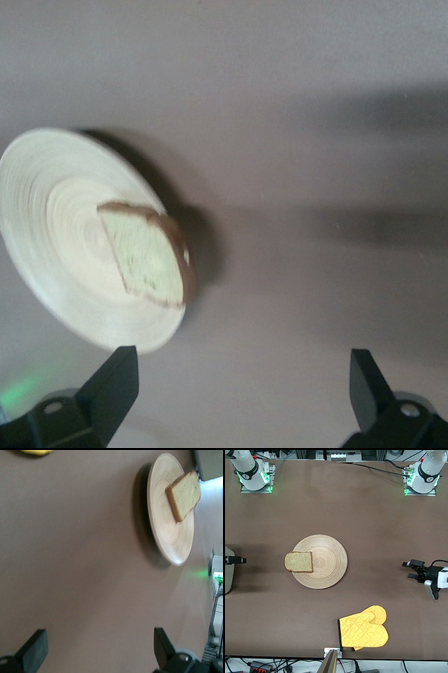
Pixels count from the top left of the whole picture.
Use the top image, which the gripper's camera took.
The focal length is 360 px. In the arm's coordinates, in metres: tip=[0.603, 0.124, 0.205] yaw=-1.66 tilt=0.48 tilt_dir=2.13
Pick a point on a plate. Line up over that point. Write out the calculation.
Plate: pixel (49, 210)
Where the gripper would land: (341, 208)
Error right in the image ≈ -0.383 m
Error up in the image ≈ -0.044 m
Image right, in the arm's axes = (cos(yaw), sin(yaw)) = (cos(-1.66), sin(-1.66)) = (-0.089, -0.996)
Image up, in the arm's axes = (-sin(yaw), cos(yaw)) = (0.996, -0.089)
Move = error right * image right + error up * image up = -0.383 * (-0.089, -0.996) + (-0.044) * (0.996, -0.089) = (-0.010, 0.385) m
New position = tip + move = (0.603, 0.124) + (-0.010, 0.385) = (0.593, 0.509) m
Distance to move = sqrt((-0.010)^2 + 0.385^2) = 0.385 m
Lined up before the move (within 0.02 m)? 0.385 >= 0.02, so no
